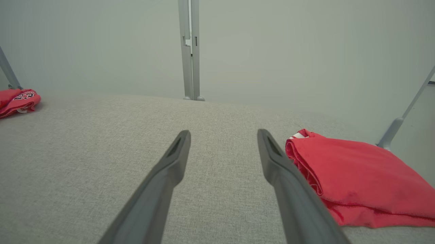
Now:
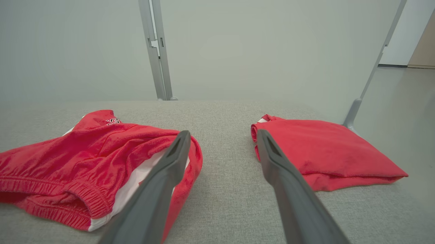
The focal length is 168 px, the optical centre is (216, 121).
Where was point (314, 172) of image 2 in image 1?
[358, 205]
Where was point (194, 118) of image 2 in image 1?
[223, 123]
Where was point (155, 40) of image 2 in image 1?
[190, 38]
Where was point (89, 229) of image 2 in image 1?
hidden
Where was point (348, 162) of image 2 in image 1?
[398, 197]
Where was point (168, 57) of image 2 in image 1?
[200, 56]
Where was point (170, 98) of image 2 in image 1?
[197, 97]
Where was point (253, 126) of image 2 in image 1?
[289, 141]
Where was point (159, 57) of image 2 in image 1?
[191, 54]
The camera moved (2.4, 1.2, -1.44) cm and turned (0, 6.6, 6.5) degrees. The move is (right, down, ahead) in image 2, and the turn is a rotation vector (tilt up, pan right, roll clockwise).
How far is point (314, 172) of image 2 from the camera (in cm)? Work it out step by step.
Same point in image 1: (358, 205)
Lens distortion: too large to triangulate
Depth ≈ 22.8 cm
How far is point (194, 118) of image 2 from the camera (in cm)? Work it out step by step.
Same point in image 1: (223, 123)
Lens distortion: small
Corrected for the turn = (223, 123) rotated by (0, -6.6, -6.5) degrees = (204, 123)
Parallax in x = 204 - 194 = 10 px
Pixels from centre = 204 - 216 = -12 px
Depth = (focal length × move right - pixels from centre × move ahead) / parallax = (168 × 2.4 - (-12) × (-1.44)) / 10 = (403.2 - 17.28) / 10 = 385.92 / 10 = 38.6 cm
